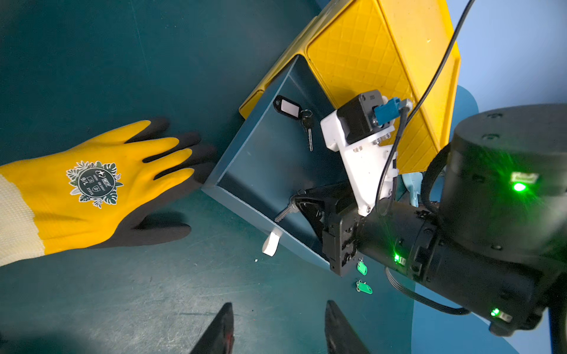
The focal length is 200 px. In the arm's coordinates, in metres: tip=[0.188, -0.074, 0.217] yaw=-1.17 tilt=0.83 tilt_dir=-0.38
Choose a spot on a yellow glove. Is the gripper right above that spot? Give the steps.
Yellow glove: pixel (79, 197)
Going straight down, the gripper lands at: (184, 242)
Offset right in the picture ~ -0.096 m
Offset up in the picture ~ 0.052 m
Picture right, in the arm's axes = (cos(yaw), sin(yaw)) = (cos(-1.17), sin(-1.17)) = (0.390, -0.921)
Picture up, in the arm's axes = (-sin(yaw), cos(yaw)) = (0.921, 0.390)
Move = offset right * picture right + offset up * picture up = -0.096 * (0.390, -0.921) + 0.052 * (0.921, 0.390) = (0.010, 0.109) m
Goal = tip + move = (0.188, -0.074) + (0.010, 0.109) = (0.198, 0.035) m
Length of the move = sqrt(0.010**2 + 0.109**2) = 0.109 m
Lined up (within 0.02 m)? 0.109 >= 0.02, so no
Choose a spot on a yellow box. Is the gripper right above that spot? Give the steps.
Yellow box: pixel (371, 44)
Going straight down, the gripper lands at: (184, 242)
Offset right in the picture ~ 0.096 m
Offset up in the picture ~ 0.168 m
Picture right, in the arm's axes = (cos(yaw), sin(yaw)) = (cos(-1.17), sin(-1.17)) = (0.390, -0.921)
Picture up, in the arm's axes = (-sin(yaw), cos(yaw)) = (0.921, 0.390)
Move = offset right * picture right + offset up * picture up = 0.096 * (0.390, -0.921) + 0.168 * (0.921, 0.390) = (0.192, -0.023) m
Goal = tip + move = (0.188, -0.074) + (0.192, -0.023) = (0.380, -0.097) m
Length of the move = sqrt(0.192**2 + (-0.023)**2) = 0.193 m
Lined up (within 0.02 m)? 0.193 >= 0.02, so no
